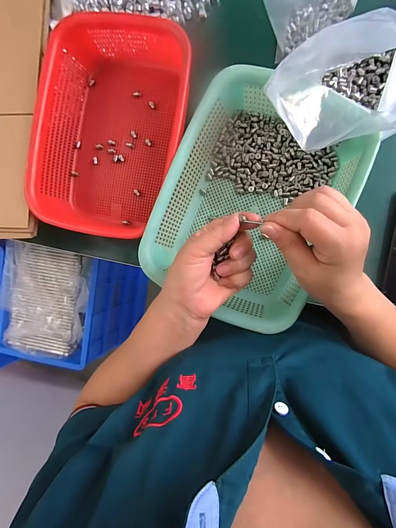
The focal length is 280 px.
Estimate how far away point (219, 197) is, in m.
0.340
